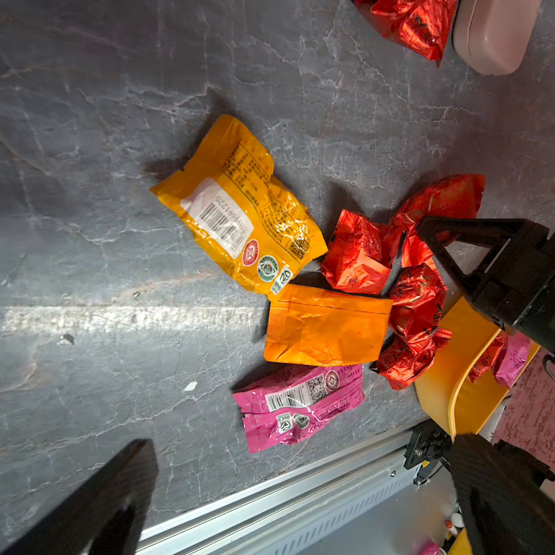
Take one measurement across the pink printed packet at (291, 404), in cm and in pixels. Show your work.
Actual span ~ 10.1 cm
Opposite edges: (243, 418), (361, 385)
Span in pixels = sqrt((361 - 243)**2 + (418 - 385)**2) = 123 px
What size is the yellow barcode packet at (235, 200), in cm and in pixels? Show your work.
Actual span ~ 8.9 cm
Opposite edges: (194, 154), (298, 272)
Span in pixels = sqrt((298 - 194)**2 + (272 - 154)**2) = 157 px
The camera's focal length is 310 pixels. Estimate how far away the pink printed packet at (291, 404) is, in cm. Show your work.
Distance = focal length * actual span / span in pixels = 310 * 10.1 / 123 = 25.5 cm
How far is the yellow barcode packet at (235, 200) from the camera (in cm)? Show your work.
Distance = focal length * actual span / span in pixels = 310 * 8.9 / 157 = 17.6 cm
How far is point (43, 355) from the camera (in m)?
0.157
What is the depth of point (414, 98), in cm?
24.7
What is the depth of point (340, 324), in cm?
24.0
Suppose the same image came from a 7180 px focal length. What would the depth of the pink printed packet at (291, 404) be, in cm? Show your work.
Distance = focal length * actual span / span in pixels = 7180 * 10.1 / 123 = 589.6 cm
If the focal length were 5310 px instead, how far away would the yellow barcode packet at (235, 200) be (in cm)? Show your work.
Distance = focal length * actual span / span in pixels = 5310 * 8.9 / 157 = 301.0 cm
